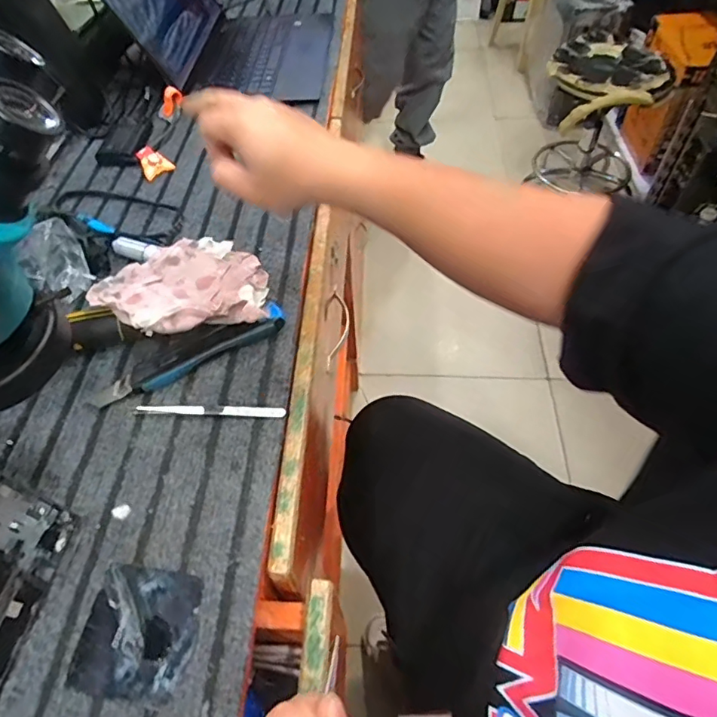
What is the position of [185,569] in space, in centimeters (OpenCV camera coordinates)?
(-12.8, 15.3, 39.3)

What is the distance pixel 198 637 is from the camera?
36.9cm

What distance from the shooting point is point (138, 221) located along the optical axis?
612 mm

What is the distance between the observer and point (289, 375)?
488 mm

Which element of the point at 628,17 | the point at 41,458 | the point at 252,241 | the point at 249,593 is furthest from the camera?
the point at 628,17

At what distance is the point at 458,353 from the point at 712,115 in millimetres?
788

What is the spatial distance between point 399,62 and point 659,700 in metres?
1.558

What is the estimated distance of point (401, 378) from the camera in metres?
1.393

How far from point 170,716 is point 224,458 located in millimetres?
171

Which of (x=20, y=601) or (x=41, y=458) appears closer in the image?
(x=20, y=601)

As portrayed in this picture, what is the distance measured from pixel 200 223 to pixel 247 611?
0.428 metres

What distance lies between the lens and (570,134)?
6.091 ft

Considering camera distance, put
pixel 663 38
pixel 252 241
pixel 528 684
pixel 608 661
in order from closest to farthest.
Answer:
pixel 608 661 < pixel 528 684 < pixel 252 241 < pixel 663 38

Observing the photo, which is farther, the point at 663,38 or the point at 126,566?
the point at 663,38

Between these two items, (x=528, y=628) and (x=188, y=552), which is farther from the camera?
(x=188, y=552)

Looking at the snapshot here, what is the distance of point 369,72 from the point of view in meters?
1.430

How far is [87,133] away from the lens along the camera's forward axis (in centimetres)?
72.6

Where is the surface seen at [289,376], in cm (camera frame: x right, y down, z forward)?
(-6.6, 1.5, 48.7)

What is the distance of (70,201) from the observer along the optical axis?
2.098 ft

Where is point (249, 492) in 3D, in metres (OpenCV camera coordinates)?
(-0.089, 0.105, 0.424)

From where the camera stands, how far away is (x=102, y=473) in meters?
0.436

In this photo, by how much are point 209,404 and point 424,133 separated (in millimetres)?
1535

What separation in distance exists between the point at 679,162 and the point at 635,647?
1366mm
